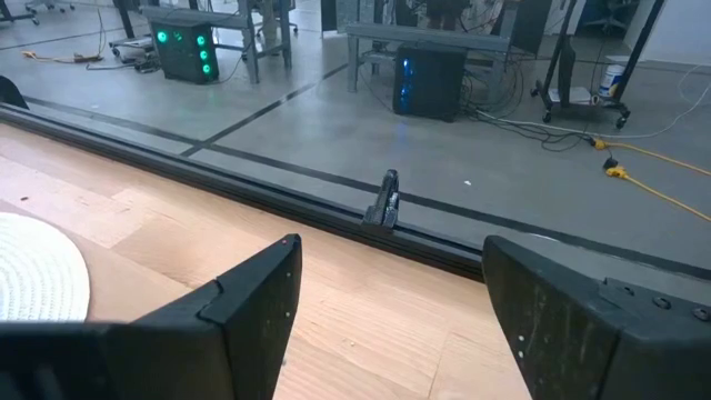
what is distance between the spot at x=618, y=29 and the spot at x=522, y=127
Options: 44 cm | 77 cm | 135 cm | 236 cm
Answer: 236 cm
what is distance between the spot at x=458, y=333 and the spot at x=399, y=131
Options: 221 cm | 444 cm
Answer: 221 cm
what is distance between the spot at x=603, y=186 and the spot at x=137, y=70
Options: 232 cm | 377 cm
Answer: 377 cm
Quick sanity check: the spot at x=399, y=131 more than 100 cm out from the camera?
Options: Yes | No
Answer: Yes
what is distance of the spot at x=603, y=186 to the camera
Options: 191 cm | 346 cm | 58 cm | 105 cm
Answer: 191 cm
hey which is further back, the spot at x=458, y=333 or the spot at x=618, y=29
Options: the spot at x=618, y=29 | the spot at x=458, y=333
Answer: the spot at x=618, y=29
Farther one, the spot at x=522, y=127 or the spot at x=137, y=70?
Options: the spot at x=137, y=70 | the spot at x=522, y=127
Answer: the spot at x=137, y=70
